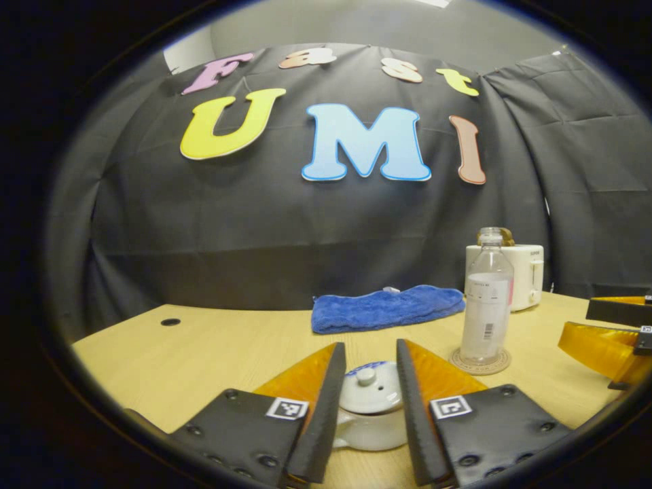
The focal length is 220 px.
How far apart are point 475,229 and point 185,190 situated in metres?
0.949

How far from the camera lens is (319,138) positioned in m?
0.591

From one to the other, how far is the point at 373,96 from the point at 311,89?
22.8 centimetres

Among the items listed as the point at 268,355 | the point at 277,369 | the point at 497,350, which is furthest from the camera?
the point at 268,355

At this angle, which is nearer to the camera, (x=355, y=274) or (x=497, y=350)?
(x=497, y=350)

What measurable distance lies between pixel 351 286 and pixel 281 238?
24.7cm

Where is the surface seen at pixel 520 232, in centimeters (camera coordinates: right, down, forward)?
(71.0, -5.8, 56.4)

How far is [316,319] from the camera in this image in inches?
17.79

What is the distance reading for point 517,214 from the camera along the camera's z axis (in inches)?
22.49

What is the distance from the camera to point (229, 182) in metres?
0.566

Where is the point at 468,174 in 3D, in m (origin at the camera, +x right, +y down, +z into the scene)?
(0.488, -0.291, 0.605)

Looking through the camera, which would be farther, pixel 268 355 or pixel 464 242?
pixel 464 242

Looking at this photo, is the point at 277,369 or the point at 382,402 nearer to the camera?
the point at 382,402

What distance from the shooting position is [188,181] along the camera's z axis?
0.544m

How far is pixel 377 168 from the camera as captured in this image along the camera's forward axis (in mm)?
595

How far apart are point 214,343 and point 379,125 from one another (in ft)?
2.617

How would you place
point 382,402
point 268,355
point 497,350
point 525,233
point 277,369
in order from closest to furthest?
point 382,402, point 497,350, point 277,369, point 268,355, point 525,233

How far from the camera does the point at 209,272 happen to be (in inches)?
22.38

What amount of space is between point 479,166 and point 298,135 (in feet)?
2.140

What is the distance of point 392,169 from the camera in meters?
0.588

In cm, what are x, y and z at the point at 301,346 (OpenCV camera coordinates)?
(-5.4, 21.2, 36.4)

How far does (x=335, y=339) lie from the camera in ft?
1.271

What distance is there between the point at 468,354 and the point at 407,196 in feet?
1.686
